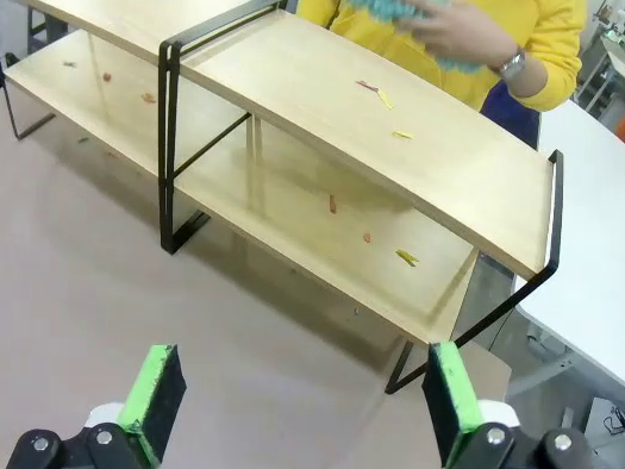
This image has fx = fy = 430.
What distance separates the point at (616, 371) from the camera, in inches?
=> 28.8 in
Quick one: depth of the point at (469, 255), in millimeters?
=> 581 mm
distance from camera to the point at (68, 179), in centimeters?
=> 66.9 cm
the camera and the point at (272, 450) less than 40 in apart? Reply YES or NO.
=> YES
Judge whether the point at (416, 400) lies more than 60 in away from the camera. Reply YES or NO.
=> NO
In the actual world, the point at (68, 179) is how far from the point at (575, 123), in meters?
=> 1.555 m
